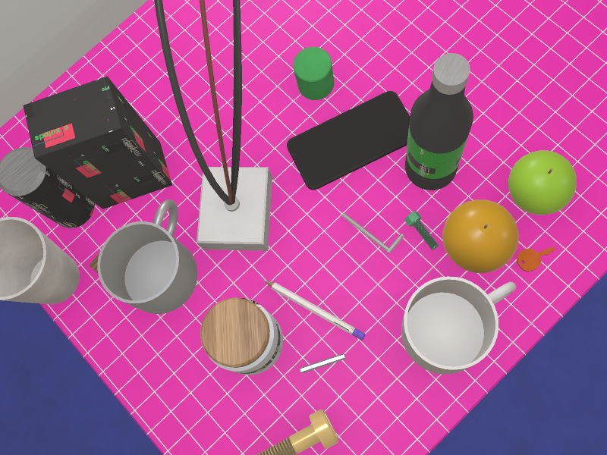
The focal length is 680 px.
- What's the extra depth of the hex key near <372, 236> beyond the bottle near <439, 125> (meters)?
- 0.141 metres
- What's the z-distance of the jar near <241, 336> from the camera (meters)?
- 0.666 metres
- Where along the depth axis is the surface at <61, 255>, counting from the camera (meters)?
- 0.747 metres
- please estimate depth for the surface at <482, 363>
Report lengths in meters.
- 0.728 metres
